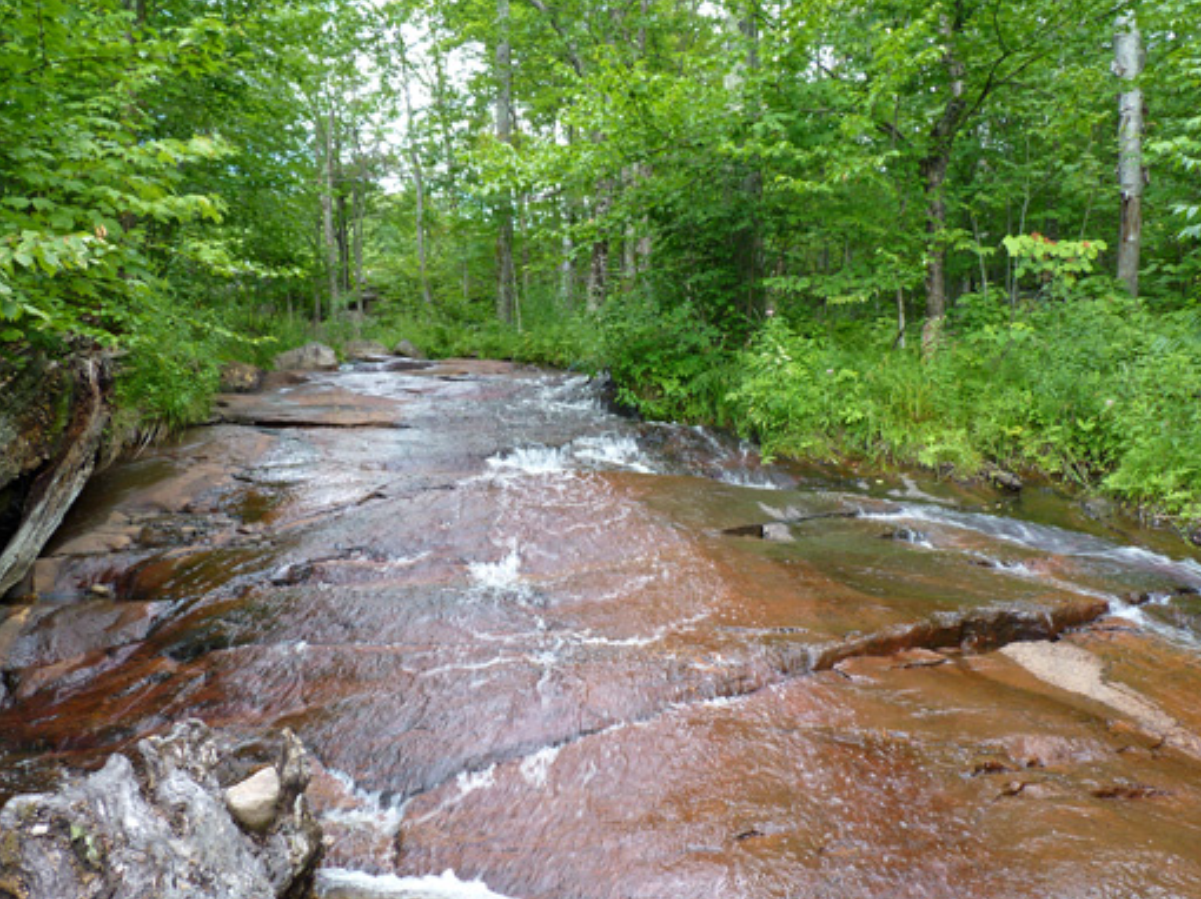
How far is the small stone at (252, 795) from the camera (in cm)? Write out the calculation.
Opposite edges: (227, 809), (279, 778)
Real size ≈ 19.8 cm
Size in the image = √((279 − 227)² + (809 − 778)²) = 61 px
Focal length ≈ 710 px
Depth = focal length × real size / size in the image = 710 × 19.8 / 61 = 230.5 cm
